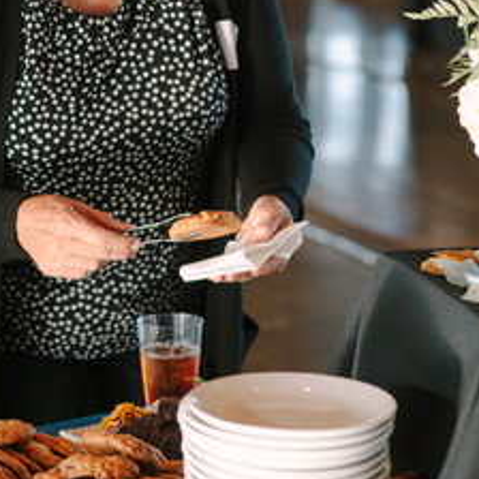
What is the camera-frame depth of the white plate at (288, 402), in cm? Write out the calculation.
Edge pixels: (180, 406), (396, 406)
True span parallel to the image plane ≈ 19.7 cm
Span in the image = 396 − 180 = 216 px
Focal length ≈ 1360 px
Distance = focal length × true span ÷ span in the image = 1360 × 19.7 ÷ 216 = 124.0 cm
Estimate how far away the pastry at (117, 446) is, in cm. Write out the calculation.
Edge pixels: (82, 435), (165, 461)
True span parallel to the image plane ≈ 9.2 cm
Span in the image = √((165 − 82)² + (461 − 435)²) = 87 px
Distance = focal length × true span ÷ span in the image = 1360 × 9.2 ÷ 87 = 143.8 cm
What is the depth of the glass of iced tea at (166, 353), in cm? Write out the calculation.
Edge pixels: (170, 313), (170, 398)
True span parallel to the image plane ≈ 10.2 cm
Span in the image = 398 − 313 = 85 px
Distance = focal length × true span ÷ span in the image = 1360 × 10.2 ÷ 85 = 163.2 cm
